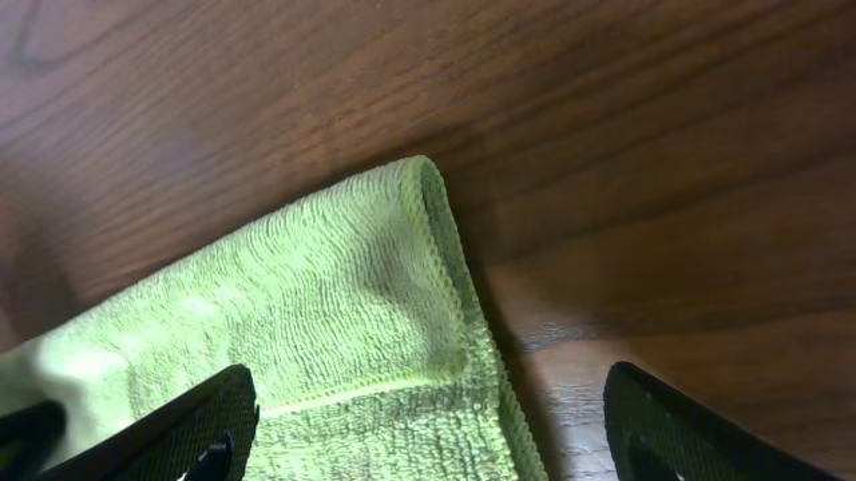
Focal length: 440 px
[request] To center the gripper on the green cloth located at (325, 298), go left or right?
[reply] left
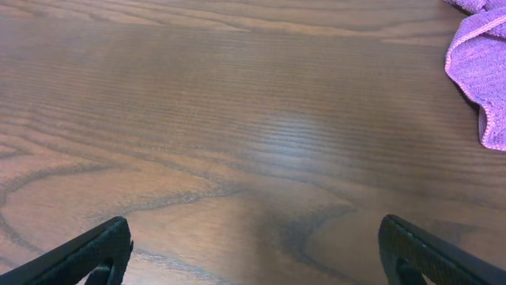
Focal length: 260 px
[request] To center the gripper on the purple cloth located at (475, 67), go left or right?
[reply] right
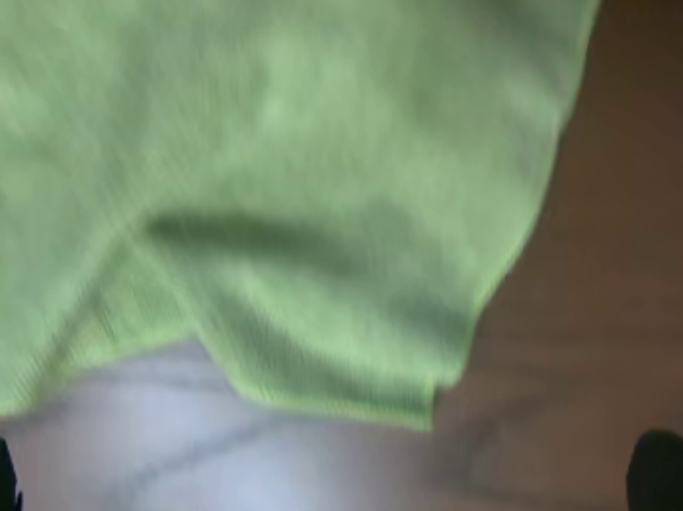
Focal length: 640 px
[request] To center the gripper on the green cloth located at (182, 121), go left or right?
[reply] left
